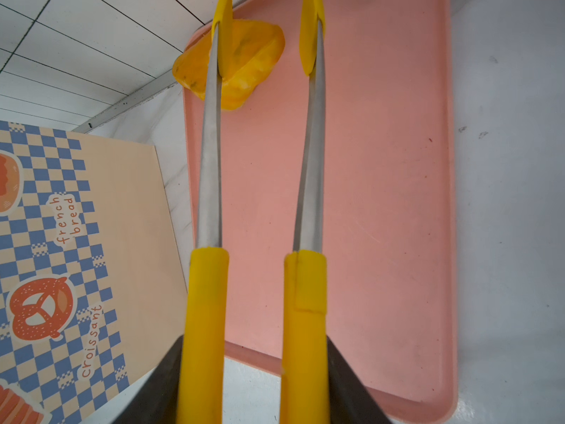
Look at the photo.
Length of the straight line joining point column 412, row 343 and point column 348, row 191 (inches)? 5.2 inches.
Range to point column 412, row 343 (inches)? 8.6 inches.
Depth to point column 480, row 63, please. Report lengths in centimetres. 19.0 centimetres.
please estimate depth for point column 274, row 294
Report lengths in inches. 10.6 inches.
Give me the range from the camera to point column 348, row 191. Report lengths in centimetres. 22.7 centimetres.
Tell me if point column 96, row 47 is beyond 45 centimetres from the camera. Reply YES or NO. NO.
